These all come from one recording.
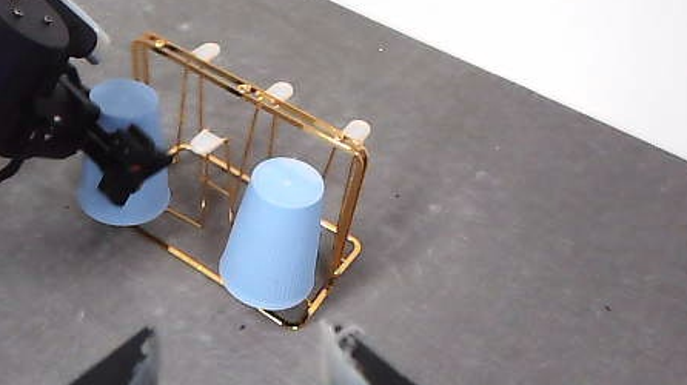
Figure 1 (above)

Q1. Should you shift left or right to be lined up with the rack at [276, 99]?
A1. right

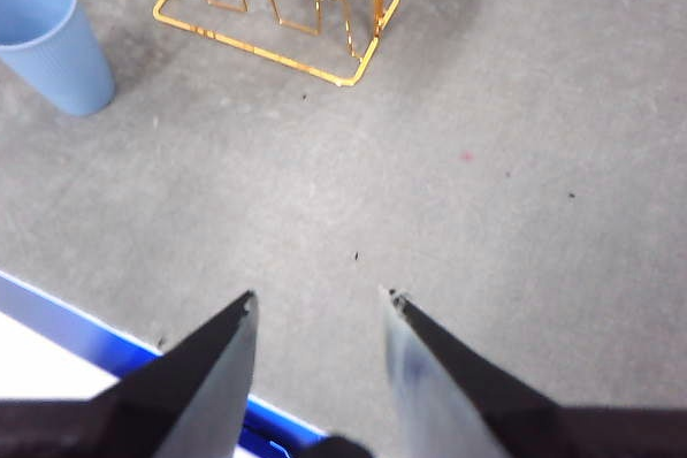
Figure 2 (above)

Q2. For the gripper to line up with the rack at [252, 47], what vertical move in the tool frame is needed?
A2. up by 0.030 metres

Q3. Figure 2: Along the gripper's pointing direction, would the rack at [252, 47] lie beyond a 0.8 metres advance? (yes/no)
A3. no

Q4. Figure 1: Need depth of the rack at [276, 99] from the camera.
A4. 0.550 metres

